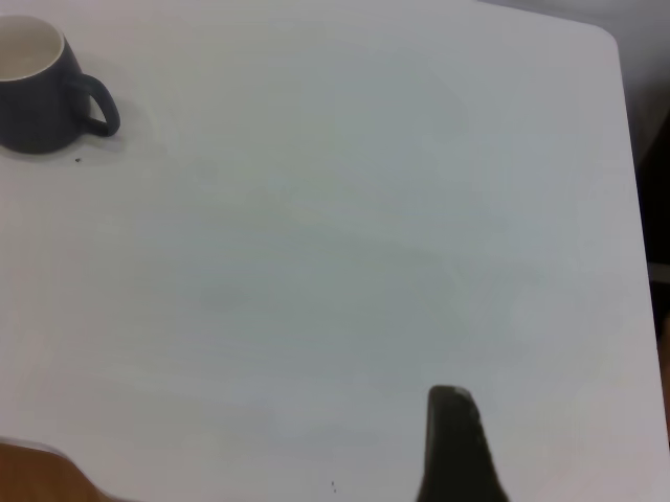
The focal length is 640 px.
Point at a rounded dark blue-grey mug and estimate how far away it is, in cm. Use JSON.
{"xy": [47, 93], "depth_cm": 51.3}
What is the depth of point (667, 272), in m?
0.81
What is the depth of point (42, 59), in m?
0.55
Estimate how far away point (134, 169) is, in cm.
57.0
